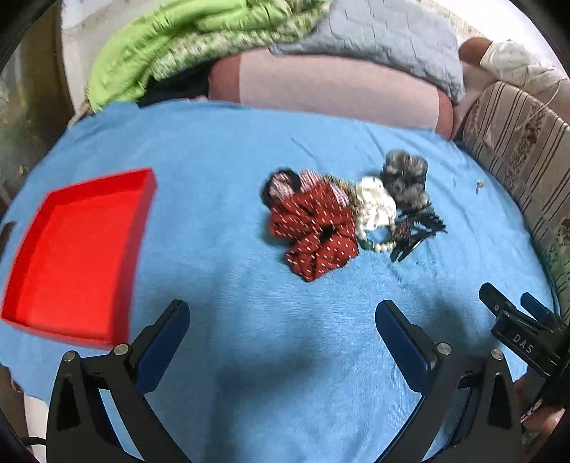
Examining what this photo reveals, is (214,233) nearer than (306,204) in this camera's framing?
No

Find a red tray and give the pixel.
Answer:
[82,253]

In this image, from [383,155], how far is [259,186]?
26.7 centimetres

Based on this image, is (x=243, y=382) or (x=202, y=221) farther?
(x=202, y=221)

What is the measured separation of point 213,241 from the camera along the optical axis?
227mm

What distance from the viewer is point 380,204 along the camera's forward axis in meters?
0.244

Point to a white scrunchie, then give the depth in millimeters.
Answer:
[374,206], 240 millimeters

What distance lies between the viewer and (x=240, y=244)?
227mm

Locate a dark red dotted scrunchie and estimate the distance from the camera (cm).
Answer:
(316, 232), 20.1 cm

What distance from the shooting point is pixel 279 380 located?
14.7cm

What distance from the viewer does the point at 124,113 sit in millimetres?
431

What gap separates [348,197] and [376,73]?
506 mm

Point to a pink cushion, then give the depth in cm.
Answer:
(338, 93), 49.1 cm

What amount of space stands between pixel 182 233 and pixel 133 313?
0.348ft

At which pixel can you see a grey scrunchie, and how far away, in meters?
(404, 177), 0.270 meters

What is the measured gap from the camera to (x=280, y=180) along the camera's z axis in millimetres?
256

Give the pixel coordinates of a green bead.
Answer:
(366, 244)

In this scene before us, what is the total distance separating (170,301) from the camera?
17.9cm

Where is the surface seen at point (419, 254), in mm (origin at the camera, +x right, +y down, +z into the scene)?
(172, 21, 240)

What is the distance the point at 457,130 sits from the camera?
522 mm

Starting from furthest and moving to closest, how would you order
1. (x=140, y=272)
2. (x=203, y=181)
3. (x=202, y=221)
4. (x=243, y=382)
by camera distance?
1. (x=203, y=181)
2. (x=202, y=221)
3. (x=140, y=272)
4. (x=243, y=382)

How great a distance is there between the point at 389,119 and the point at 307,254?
574 mm

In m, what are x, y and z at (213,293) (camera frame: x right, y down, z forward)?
(-0.064, 0.050, 0.188)
